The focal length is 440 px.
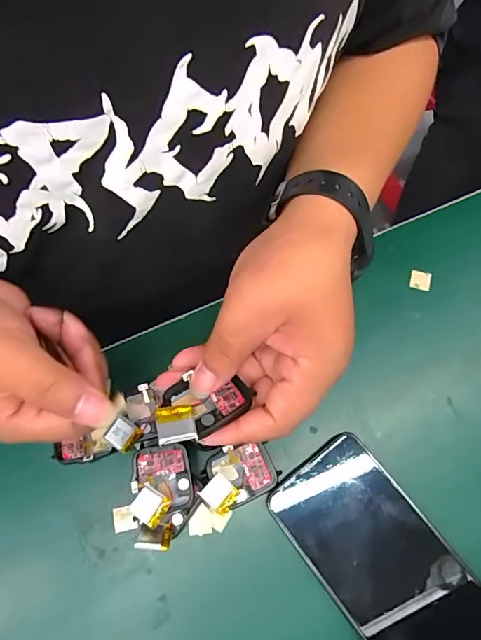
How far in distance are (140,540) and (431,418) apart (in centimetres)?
21.7

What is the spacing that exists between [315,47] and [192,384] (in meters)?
0.198

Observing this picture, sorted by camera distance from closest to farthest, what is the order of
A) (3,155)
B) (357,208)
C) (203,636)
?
(3,155), (357,208), (203,636)

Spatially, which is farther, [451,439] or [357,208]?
[451,439]

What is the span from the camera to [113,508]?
0.299 meters

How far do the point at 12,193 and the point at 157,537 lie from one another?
0.221 m

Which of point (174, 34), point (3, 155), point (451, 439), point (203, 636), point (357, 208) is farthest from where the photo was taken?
point (451, 439)

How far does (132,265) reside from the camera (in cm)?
32.3

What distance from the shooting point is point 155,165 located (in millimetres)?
250

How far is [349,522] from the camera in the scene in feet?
0.932

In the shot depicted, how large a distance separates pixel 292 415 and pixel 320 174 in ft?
0.455

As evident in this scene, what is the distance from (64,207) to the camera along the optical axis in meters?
0.270

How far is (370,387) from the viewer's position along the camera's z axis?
32.3 centimetres

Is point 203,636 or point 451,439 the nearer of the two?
point 203,636

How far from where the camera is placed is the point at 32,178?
24.0 centimetres

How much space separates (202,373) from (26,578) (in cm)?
19.1

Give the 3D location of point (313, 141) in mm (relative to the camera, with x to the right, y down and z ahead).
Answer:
(50, -122, 299)

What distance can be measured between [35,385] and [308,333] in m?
0.137

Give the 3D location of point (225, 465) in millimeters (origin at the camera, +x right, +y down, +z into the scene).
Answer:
(-10, 101, 304)

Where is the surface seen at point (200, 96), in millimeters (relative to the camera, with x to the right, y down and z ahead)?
(-20, -116, 225)

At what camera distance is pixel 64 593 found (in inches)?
11.19

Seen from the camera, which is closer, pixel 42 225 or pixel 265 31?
pixel 265 31

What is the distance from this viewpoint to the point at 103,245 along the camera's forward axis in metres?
0.301
